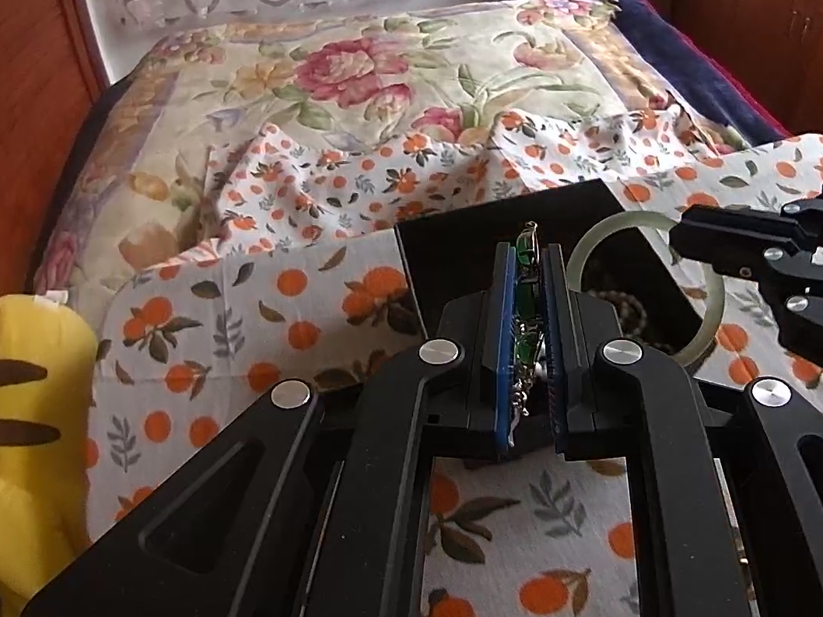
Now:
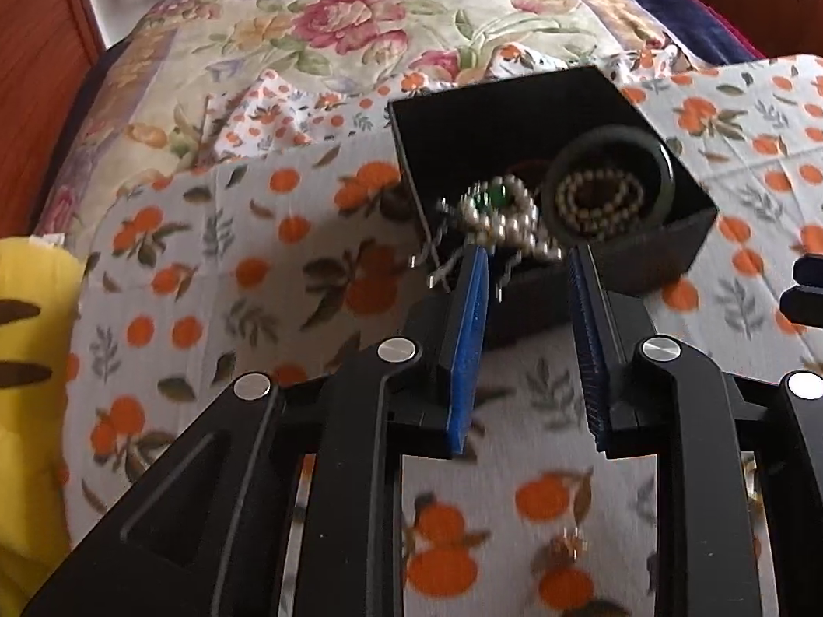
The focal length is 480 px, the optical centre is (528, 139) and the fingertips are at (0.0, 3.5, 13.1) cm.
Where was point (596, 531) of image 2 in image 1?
out of view
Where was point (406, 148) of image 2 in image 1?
[408, 255]
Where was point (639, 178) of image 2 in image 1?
[642, 301]
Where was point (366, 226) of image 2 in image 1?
[374, 336]
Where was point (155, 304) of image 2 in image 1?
[171, 400]
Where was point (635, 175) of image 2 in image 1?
[638, 298]
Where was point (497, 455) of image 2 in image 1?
[502, 558]
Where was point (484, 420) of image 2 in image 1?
[490, 527]
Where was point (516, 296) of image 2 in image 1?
[521, 427]
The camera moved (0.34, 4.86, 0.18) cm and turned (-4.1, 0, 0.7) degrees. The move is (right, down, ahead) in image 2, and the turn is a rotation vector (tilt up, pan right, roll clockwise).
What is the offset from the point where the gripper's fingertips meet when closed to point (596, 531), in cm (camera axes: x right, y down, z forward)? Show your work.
Same point in image 1: out of view, so can't triangulate
Estimated depth ≈ 14.3 cm
Right of the camera ≈ 2.7 cm
Down from the camera ≈ 15.7 cm
Offset = (right, down, depth) - fingertips = (2.7, 15.7, 14.3) - (0.0, 3.5, 13.1) = (2.7, 12.2, 1.2) cm
Is that point where the fingertips would close? no
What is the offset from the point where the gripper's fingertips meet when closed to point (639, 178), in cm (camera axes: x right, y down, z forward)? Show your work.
Same point in image 1: (642, 301)
Lens distortion: too large to triangulate
Estimated depth ≈ 25.1 cm
Right of the camera = (x - centre x) * depth / focal length = (639 - 528) * 25.1 / 480 = 5.8 cm
Down from the camera = (y - centre y) * depth / focal length = (178 - 139) * 25.1 / 480 = 2.0 cm
Offset = (right, down, depth) - fingertips = (5.8, 2.0, 25.1) - (0.0, 3.5, 13.1) = (5.8, -1.5, 12.0) cm
Is that point where the fingertips would close? no
